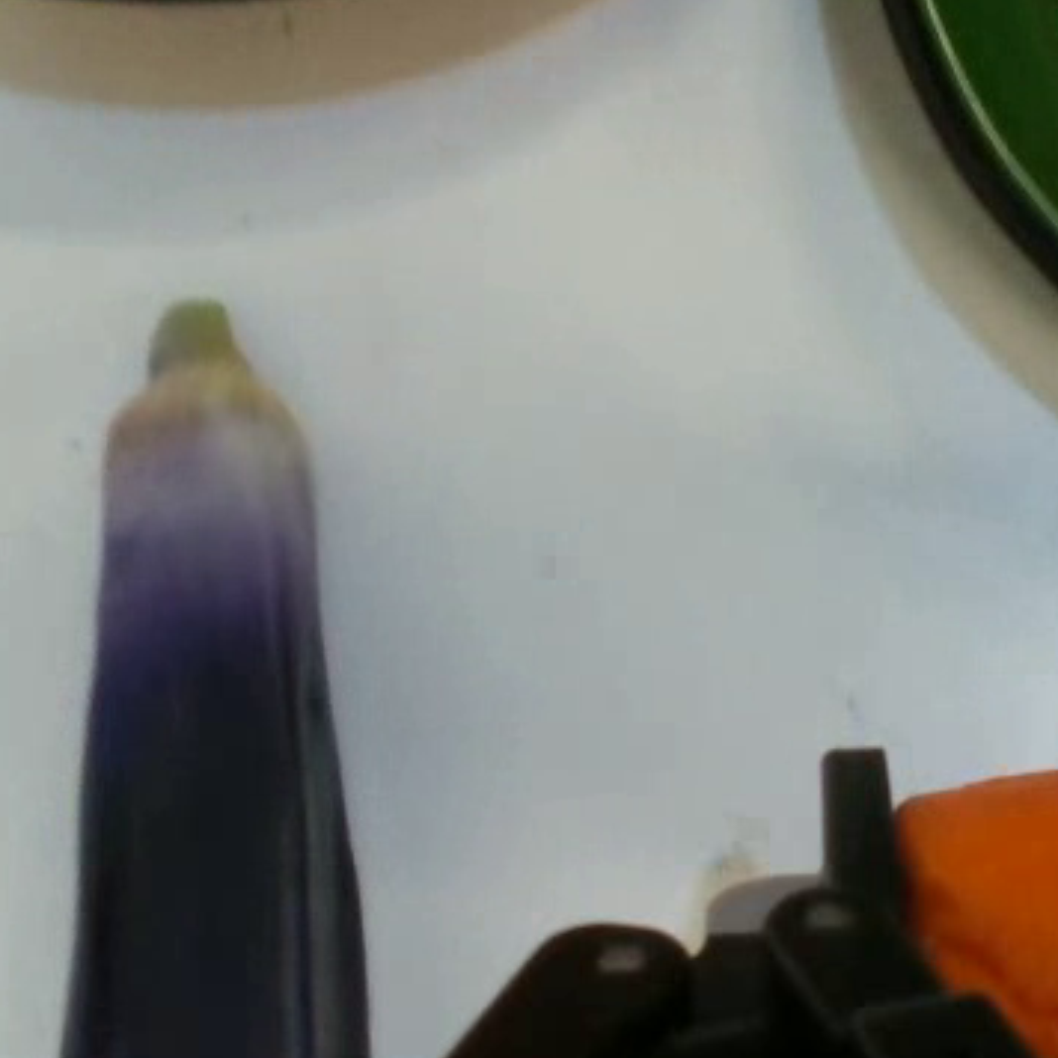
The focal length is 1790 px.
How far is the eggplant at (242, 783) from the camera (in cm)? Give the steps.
Actual size ≈ 3.8 cm
Endpoints: (84, 772), (342, 790)
Size in pixels = sqrt((342 - 84)^2 + (790 - 772)^2) = 259 px
Depth = focal length * actual size / size in pixels = 1790 * 3.8 / 259 = 26.3 cm
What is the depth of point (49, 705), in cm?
29.3
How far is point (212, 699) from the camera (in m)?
0.271
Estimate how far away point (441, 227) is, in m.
0.305
